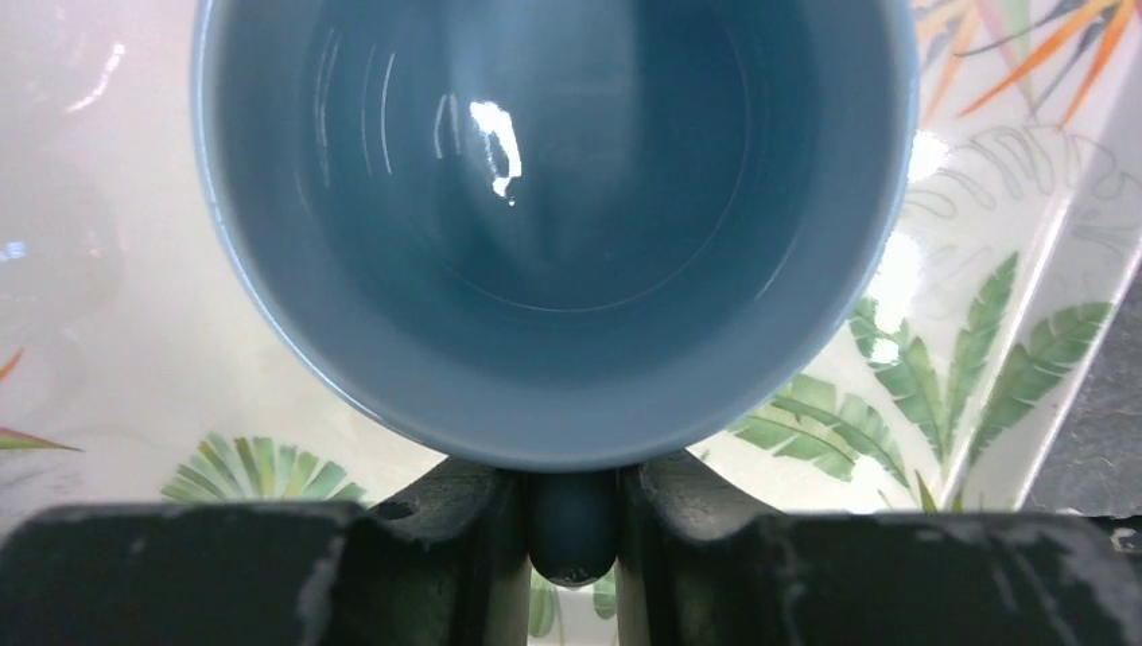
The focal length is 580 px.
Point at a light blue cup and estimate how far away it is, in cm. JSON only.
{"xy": [552, 195], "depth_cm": 14.4}
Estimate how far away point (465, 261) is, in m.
0.14
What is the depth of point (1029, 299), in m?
0.18
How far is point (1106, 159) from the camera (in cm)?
16.3
